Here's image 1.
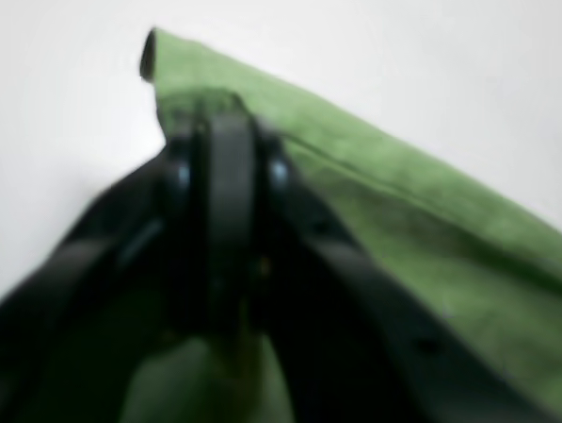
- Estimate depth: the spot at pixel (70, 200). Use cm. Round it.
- roughly 20 cm
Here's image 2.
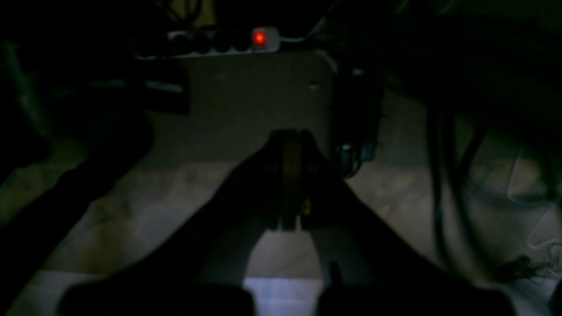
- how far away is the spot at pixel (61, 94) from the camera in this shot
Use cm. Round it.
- roughly 63 cm
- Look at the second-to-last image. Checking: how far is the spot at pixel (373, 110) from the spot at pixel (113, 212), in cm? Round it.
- roughly 18 cm
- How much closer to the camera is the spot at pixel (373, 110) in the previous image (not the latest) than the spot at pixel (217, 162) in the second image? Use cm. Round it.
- 50 cm
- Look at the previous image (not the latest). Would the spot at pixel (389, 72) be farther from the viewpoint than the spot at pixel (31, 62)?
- yes
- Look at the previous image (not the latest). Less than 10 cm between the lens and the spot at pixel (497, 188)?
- no
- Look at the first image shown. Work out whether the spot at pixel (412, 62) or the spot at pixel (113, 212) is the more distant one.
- the spot at pixel (412, 62)
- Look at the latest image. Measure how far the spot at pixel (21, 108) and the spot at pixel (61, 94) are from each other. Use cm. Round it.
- roughly 13 cm
